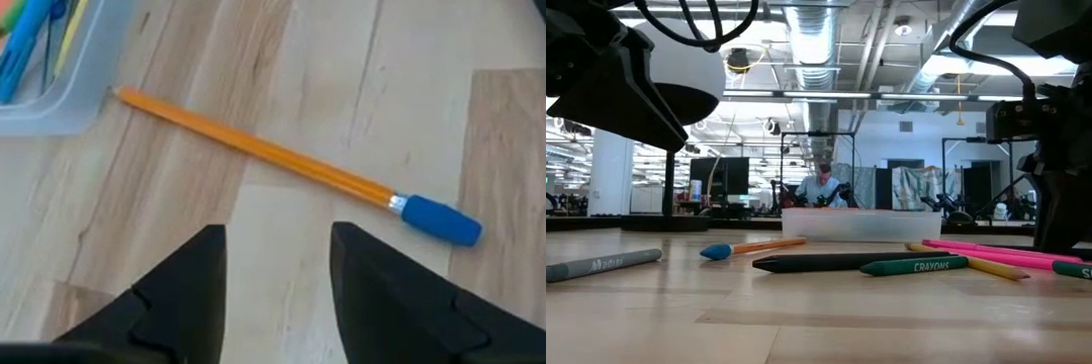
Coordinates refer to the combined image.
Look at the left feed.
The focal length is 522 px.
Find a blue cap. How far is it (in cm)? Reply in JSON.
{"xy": [442, 220], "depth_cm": 17.6}
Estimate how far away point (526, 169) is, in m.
0.178
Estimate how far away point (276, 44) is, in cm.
25.5
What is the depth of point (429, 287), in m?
0.075
